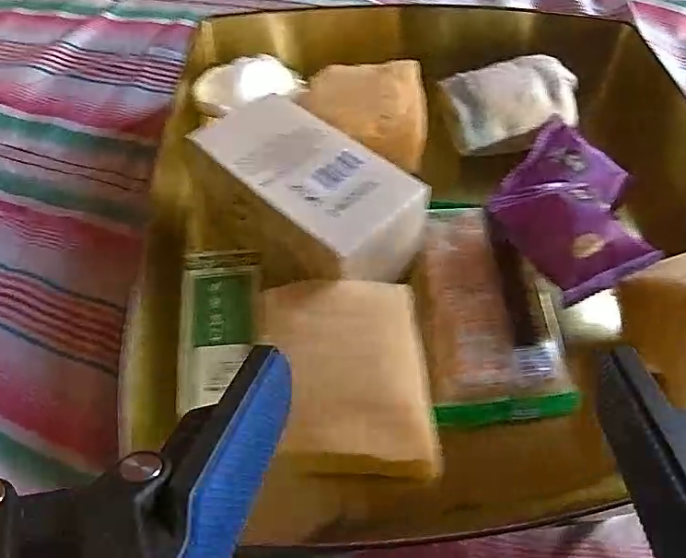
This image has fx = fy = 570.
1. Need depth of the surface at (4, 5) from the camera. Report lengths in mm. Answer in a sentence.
The camera is separated from the surface at (4, 5) by 409 mm.
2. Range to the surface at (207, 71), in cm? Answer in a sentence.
The surface at (207, 71) sits 30.5 cm from the camera.
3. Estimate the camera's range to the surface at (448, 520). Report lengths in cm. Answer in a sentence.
From the viewpoint of this photo, the surface at (448, 520) is 20.4 cm away.
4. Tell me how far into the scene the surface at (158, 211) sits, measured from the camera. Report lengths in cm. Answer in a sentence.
From the lens, the surface at (158, 211) is about 22.5 cm away.
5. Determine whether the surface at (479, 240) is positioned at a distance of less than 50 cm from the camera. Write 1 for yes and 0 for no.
1
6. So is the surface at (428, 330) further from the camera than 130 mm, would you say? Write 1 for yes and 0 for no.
1
